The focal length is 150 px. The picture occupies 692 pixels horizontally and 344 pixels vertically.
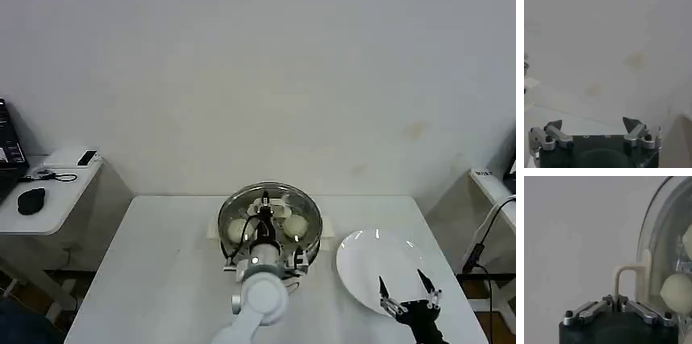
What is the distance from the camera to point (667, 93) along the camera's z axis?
29.27 inches

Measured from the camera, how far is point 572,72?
684 mm

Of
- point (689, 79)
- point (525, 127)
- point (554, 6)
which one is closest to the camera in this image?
point (525, 127)

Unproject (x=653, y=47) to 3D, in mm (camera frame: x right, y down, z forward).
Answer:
(201, -164, 704)

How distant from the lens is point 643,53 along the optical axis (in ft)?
2.307

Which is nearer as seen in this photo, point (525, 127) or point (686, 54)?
point (525, 127)

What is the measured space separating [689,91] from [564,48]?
617mm

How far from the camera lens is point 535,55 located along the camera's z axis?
651 millimetres

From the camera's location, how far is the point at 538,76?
0.663m

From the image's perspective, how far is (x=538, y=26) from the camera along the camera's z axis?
0.635m

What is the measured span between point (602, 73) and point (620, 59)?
0.332 feet

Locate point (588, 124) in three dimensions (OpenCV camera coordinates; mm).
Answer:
(-90, 182, 655)

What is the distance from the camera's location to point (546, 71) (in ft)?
2.188

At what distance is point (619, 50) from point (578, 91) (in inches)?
10.63

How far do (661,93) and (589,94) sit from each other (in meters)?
0.335

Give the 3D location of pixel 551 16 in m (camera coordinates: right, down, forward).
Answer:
(-0.251, -0.300, 0.636)

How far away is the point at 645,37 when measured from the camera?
2.277 ft

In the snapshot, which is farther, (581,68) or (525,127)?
(581,68)

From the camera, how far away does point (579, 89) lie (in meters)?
0.695

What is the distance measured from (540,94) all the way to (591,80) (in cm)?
25.3

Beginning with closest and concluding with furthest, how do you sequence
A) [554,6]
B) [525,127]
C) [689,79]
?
1. [525,127]
2. [554,6]
3. [689,79]

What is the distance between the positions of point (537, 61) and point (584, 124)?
36.2 cm

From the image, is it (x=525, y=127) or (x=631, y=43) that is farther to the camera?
(x=631, y=43)
